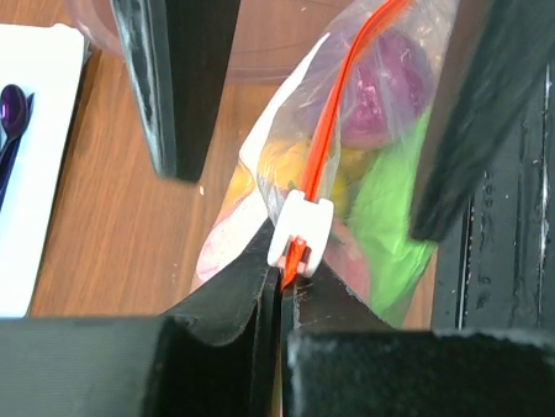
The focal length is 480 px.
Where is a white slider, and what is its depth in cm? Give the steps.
Pixel: (305, 220)
Edge pixels: (277, 225), (327, 242)
Size in the image = sqrt((327 - 277)^2 + (242 - 225)^2) = 53 px
Actual size: about 1.1 cm
Depth = focal length * actual size / size in the image = 480 * 1.1 / 53 = 10.0 cm
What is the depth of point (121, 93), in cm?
49.9
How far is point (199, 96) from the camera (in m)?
0.09
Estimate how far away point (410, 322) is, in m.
0.42
